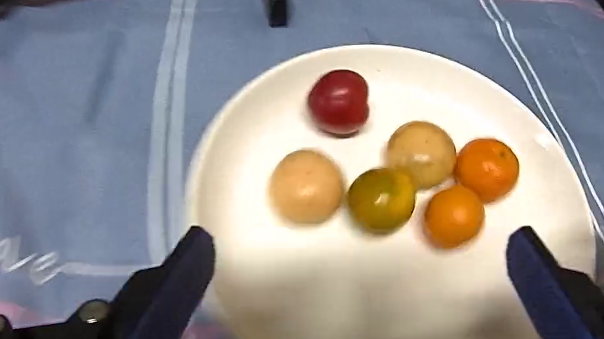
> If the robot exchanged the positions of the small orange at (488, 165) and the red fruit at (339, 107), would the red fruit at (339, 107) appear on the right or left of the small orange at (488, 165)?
Right
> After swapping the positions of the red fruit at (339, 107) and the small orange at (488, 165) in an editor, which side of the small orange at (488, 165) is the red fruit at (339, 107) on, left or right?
Right
